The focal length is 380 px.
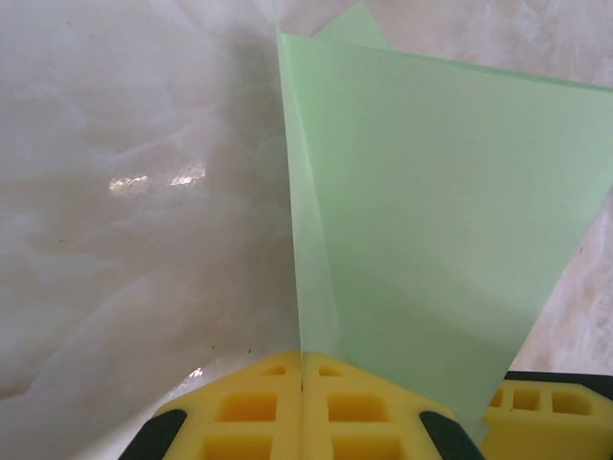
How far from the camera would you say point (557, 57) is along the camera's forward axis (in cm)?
18.7

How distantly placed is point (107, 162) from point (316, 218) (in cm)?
5.5

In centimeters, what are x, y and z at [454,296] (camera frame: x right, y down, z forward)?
(4.2, 1.7, 10.3)

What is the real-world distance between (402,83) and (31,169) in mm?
85

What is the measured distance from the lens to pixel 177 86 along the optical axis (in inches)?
3.43

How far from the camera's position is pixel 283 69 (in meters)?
0.10

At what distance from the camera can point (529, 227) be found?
0.10m

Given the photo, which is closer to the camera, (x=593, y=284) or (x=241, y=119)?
(x=241, y=119)

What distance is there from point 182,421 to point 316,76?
0.276ft

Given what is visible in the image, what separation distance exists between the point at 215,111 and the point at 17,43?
0.130 feet

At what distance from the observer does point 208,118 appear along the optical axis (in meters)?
0.09

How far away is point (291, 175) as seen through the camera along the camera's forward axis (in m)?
0.10

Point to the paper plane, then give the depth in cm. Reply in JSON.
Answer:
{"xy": [431, 220], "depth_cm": 10.0}

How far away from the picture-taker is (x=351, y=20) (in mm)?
113

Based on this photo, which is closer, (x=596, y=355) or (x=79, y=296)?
(x=79, y=296)

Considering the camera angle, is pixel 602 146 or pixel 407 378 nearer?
pixel 602 146

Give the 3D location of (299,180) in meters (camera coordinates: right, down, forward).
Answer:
(0.000, -0.015, 0.106)

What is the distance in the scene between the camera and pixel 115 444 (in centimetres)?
9.0
